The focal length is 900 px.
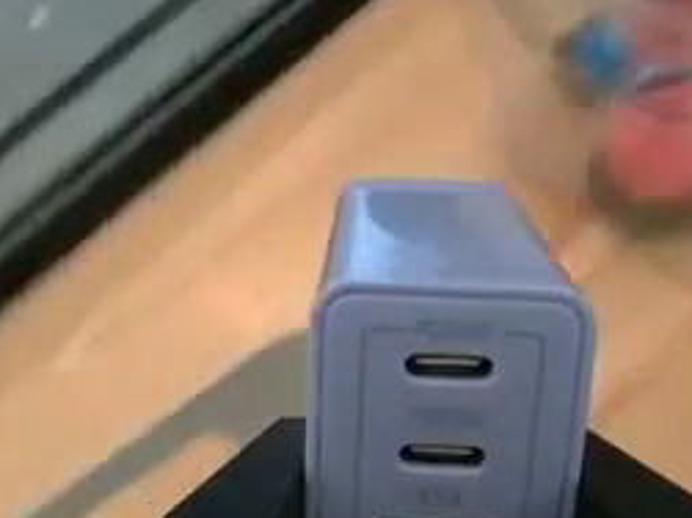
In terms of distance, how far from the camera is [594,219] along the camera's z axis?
294 mm

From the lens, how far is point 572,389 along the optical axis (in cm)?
8.6

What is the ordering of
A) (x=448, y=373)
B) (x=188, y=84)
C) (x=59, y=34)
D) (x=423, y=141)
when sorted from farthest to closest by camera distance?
(x=59, y=34), (x=188, y=84), (x=423, y=141), (x=448, y=373)

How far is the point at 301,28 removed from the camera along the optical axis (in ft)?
1.22

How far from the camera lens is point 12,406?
0.30 metres

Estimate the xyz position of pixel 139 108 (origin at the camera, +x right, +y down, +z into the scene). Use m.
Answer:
(-0.082, -0.059, 0.355)

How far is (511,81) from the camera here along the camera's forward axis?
0.28m

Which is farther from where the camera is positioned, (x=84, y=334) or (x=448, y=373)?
(x=84, y=334)

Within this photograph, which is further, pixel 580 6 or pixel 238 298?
pixel 238 298

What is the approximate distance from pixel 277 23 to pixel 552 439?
0.30m

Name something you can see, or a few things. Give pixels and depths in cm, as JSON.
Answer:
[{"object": "pale lilac charger block", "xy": [445, 420], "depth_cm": 8.7}]

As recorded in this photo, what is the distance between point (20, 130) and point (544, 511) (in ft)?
5.94

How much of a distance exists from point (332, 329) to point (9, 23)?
2.11m

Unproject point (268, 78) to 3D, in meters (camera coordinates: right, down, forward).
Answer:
(-0.032, -0.073, 0.367)

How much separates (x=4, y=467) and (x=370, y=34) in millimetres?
219

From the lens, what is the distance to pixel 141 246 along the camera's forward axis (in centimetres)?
33.2

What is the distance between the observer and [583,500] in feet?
0.28

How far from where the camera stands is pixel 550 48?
247 millimetres
